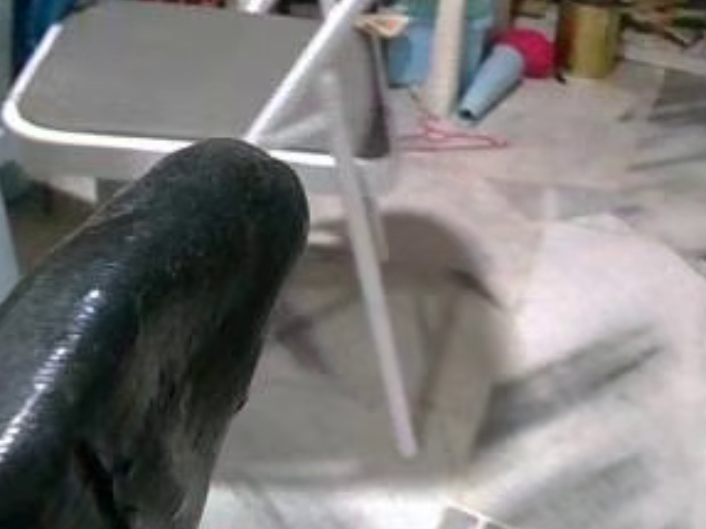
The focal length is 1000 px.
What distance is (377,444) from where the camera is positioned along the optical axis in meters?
1.195

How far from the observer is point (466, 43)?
6.212 feet

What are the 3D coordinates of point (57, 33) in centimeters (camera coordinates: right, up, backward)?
(-31.6, 25.3, -112.0)

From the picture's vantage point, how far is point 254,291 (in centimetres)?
9.4

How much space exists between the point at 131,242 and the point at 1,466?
0.020 metres

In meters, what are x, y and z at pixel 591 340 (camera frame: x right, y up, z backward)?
(0.328, -0.105, -1.357)

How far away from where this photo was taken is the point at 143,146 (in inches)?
37.27

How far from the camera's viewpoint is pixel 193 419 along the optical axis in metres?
0.083

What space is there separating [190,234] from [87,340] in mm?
16

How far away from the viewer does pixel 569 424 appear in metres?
1.228

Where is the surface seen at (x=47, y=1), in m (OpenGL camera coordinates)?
(-0.334, 0.294, -1.144)

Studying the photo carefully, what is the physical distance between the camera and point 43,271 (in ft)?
0.243

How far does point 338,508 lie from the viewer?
111.8cm

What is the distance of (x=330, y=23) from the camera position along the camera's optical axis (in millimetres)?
874
